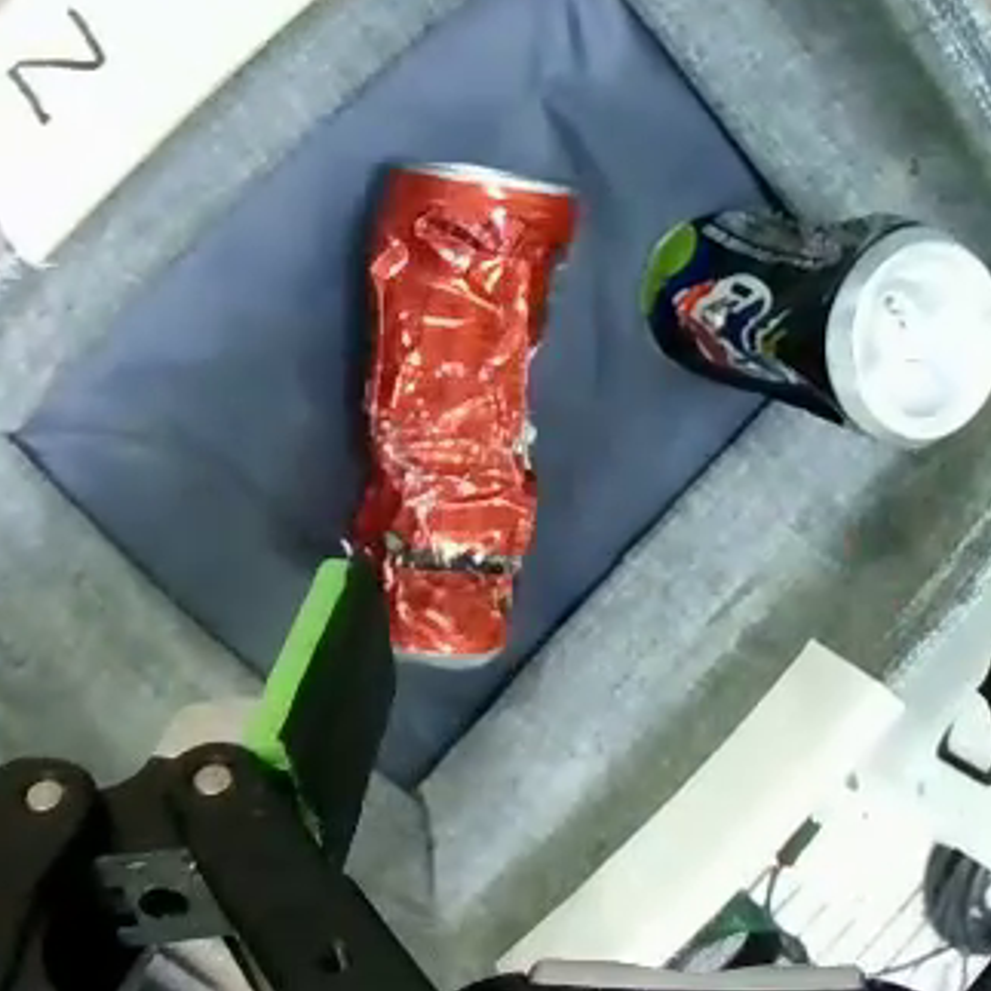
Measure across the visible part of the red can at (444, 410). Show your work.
True size ≈ 4.7 cm
Edge pixels: (366, 400), (530, 422)
Apparent size = √((530 - 366)² + (422 - 400)²) = 165 px
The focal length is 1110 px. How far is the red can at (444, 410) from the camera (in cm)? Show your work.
Distance from the camera = focal length · true size / apparent size = 1110 · 4.7 / 165 = 31.6 cm
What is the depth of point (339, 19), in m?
0.29
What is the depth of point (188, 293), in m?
0.30
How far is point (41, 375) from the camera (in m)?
0.28
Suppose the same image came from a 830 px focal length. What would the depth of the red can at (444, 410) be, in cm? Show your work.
Distance from the camera = focal length · true size / apparent size = 830 · 4.7 / 165 = 23.6 cm
